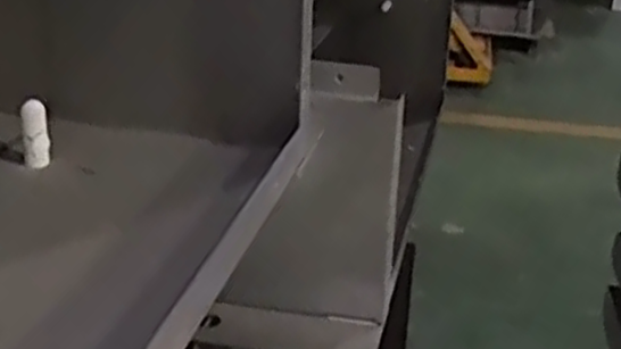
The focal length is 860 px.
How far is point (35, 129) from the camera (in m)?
0.297
